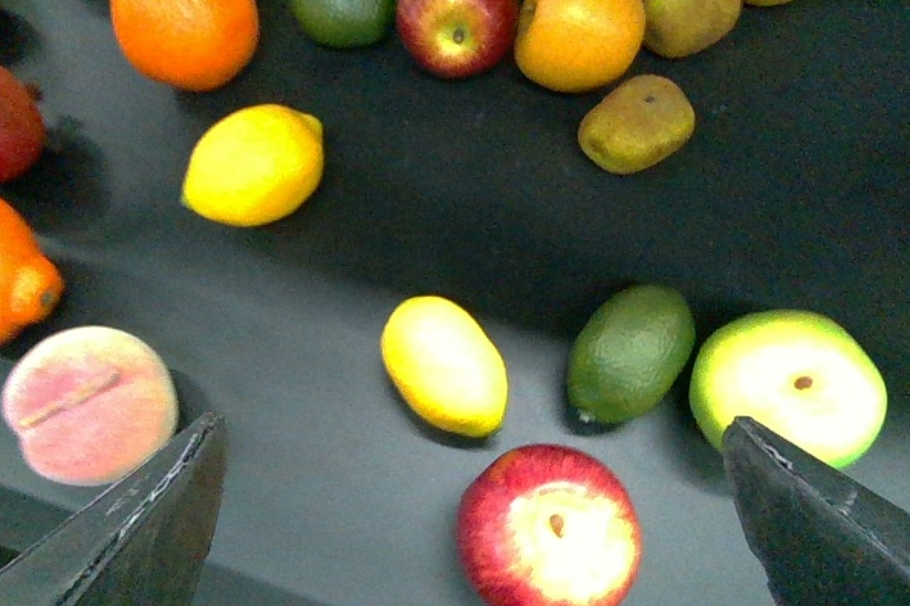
Tell me which is closer to the gripper: the black shelf deck or the dark green fruit at (x=630, y=351).
[A] the black shelf deck
[B] the dark green fruit
=> B
Hand frame: the red apple at (x=551, y=534)'s up/down offset from the tool axis?
[A] up by 155 millimetres
[B] down by 155 millimetres
=> B
teleop check: sideways distance from claw to the lemon?
[A] left by 103 millimetres
[B] right by 103 millimetres
=> A
What is the lateral distance, with direction, from the gripper tips to the green apple at (x=788, y=387)?
[A] right by 171 millimetres
[B] left by 171 millimetres
=> A
Where is the red apple at (x=551, y=534) left-right relative to the gripper fingers, and how far?
[A] left by 50 millimetres
[B] right by 50 millimetres
=> B
So if I just push forward from here, do I pass within 50 millimetres of the smaller yellow oval fruit at (x=444, y=364)?
[A] Yes
[B] No
=> B
